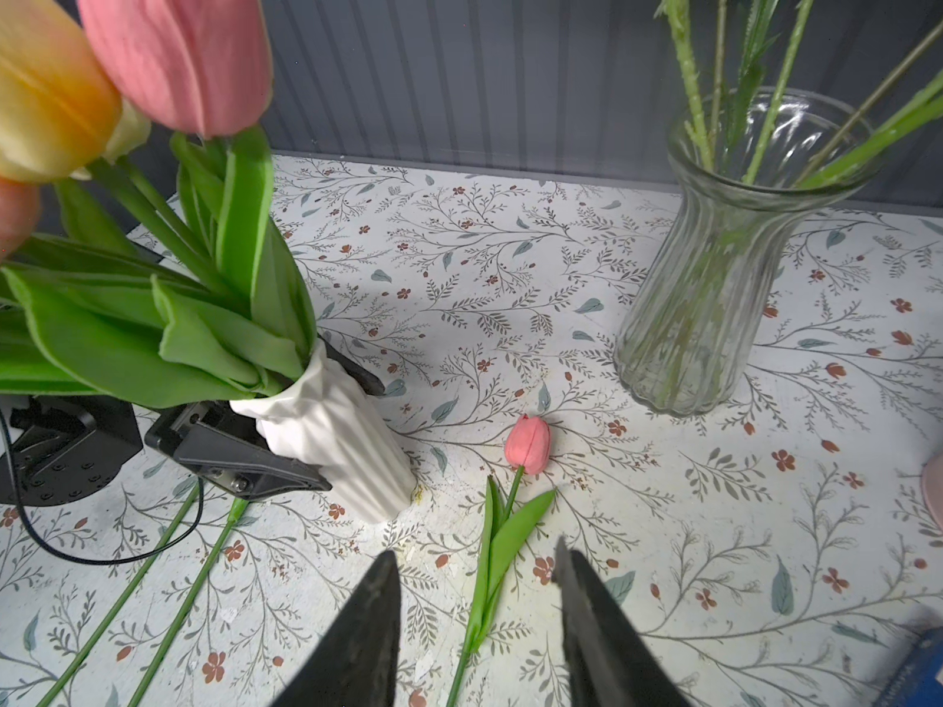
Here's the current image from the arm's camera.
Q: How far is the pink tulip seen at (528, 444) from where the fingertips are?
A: Approximately 0.226 m
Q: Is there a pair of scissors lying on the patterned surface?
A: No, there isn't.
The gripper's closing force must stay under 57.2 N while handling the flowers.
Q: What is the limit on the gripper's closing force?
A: 57.2 N
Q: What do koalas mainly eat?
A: Koalas mainly eat eucalyptus leaves.
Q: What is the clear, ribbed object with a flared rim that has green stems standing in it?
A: It is a glass vase.
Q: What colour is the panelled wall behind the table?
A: The wall is dark grey.
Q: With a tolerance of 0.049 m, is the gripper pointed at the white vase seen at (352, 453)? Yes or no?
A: No
